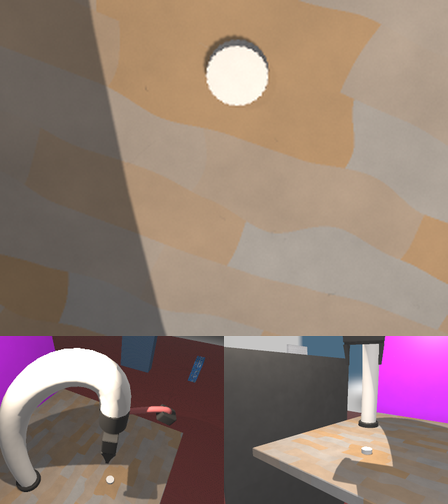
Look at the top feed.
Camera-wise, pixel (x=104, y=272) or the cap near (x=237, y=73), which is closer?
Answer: cap near (x=237, y=73)
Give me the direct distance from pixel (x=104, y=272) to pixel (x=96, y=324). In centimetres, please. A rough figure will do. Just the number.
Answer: 4
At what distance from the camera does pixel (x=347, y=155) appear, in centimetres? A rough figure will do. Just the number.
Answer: 43
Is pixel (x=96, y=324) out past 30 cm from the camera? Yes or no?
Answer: yes
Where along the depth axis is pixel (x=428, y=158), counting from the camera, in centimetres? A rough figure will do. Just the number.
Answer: 42
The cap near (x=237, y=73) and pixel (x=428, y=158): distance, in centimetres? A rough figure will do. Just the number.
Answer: 12
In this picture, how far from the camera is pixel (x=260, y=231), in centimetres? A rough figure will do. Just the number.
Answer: 45
